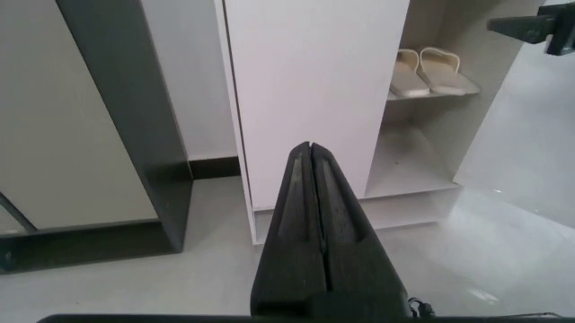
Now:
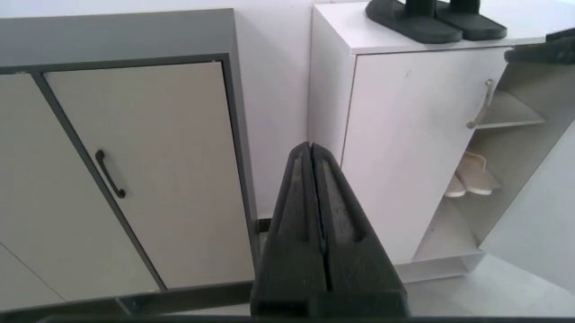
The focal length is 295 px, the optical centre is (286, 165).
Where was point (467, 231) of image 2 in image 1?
[439, 163]
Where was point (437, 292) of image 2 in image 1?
[402, 241]
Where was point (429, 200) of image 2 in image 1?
[374, 86]
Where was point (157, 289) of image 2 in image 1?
[22, 230]
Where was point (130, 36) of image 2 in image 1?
out of view
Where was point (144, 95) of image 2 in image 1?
out of view
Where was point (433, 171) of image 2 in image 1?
[371, 27]
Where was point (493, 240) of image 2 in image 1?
[470, 165]
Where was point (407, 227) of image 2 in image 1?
[350, 135]
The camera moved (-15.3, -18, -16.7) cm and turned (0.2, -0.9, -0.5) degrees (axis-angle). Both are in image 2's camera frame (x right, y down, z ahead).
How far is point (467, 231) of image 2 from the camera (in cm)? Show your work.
Same point in image 1: (439, 163)
Lens distortion: small
Without the rotation = (439, 163) rotated by (-0.2, 0.9, 0.5) degrees = (445, 165)
Shift in y = 165 - 231 = -66 px
Pixels from centre = 165 - 165 = 0 px
Depth = (focal length * move down - pixels from centre * move ahead) / shift = (295 * (-18) - 0 * (-16.7)) / (-66) = (-5310 - 0) / (-66) = -5310 / (-66) = 80.5 cm
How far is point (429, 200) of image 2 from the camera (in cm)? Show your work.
Same point in image 1: (374, 86)
Lens distortion: small
Without the rotation = (374, 86) rotated by (-0.2, 0.9, 0.5) degrees = (380, 88)
Shift in y = 88 - 200 = -112 px
Pixels from centre = 88 - 165 = -77 px
Depth = (focal length * move down - pixels from centre * move ahead) / shift = (295 * (-18) - (-77) * (-16.7)) / (-112) = (-5310 - 1285.9) / (-112) = -6595.9 / (-112) = 58.9 cm
